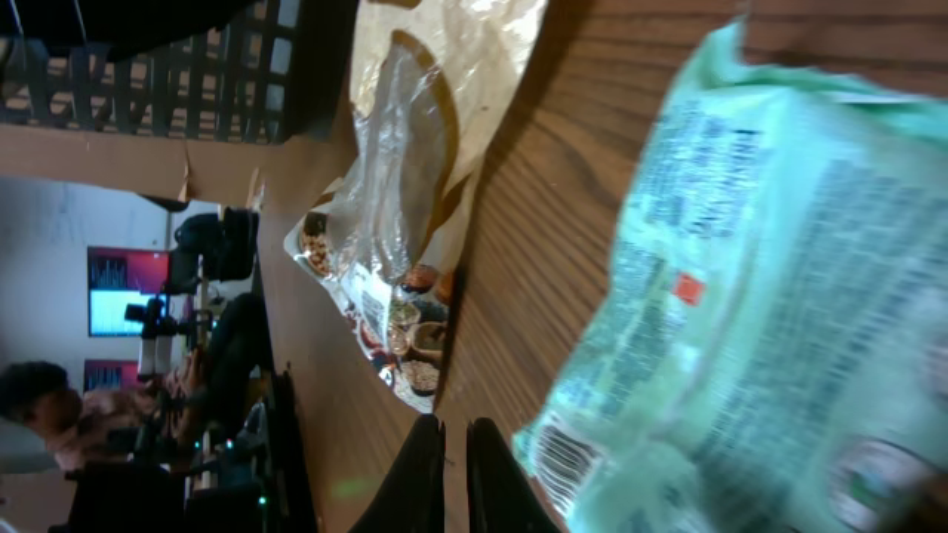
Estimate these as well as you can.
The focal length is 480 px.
Question: Test item: indicate whether the snack bag located at (x=745, y=413) is located left or right of the gripper.
Answer: right

Question: Would the gripper have to move left or right to meet the barcode located at (x=568, y=459)?
Answer: right

Question: up or down in the cam view to aim at the barcode located at (x=568, y=459)
Answer: down

Question: Quick one: depth of the barcode located at (x=568, y=459) (m)? Roughly is fine.
Answer: 0.12 meters

Question: wrist camera: gripper needs up or down to point at the snack bag located at (x=745, y=413)?
Answer: up

